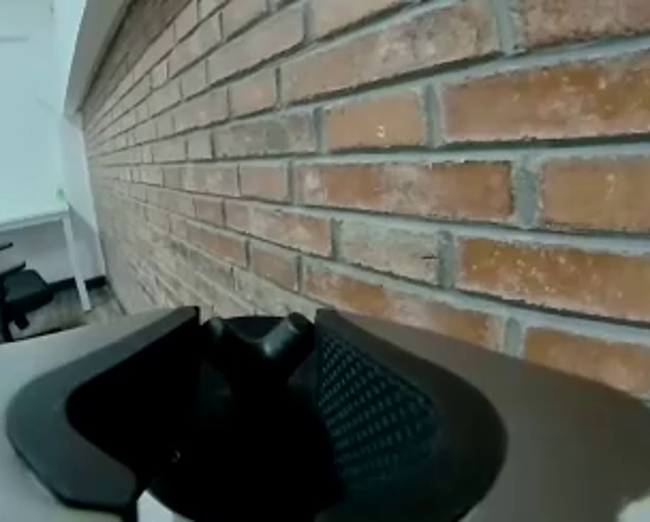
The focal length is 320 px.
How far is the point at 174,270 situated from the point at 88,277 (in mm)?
1930

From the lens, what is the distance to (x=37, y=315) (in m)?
1.712

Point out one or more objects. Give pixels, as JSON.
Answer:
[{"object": "black lid", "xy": [231, 426]}]

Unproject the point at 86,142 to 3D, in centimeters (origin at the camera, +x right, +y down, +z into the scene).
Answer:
(-158.2, -71.2, 166.8)

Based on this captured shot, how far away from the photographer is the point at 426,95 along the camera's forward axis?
0.223m

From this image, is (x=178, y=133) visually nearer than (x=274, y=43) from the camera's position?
No

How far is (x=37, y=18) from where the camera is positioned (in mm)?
1340

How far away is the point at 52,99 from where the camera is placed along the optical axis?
1640 mm

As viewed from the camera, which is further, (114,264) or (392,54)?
(114,264)

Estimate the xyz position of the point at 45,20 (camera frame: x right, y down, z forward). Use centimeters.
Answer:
(-210.6, -170.5, 139.4)

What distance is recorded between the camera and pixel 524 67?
170mm

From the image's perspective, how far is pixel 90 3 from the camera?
457 millimetres

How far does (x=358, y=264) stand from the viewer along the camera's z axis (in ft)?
1.100

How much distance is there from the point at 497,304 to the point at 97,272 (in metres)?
2.675

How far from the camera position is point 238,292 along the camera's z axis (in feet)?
1.805

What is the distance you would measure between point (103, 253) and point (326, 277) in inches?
89.54

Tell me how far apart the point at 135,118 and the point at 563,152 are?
93.9 centimetres

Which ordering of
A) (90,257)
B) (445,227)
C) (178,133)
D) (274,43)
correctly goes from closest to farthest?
(445,227)
(274,43)
(178,133)
(90,257)
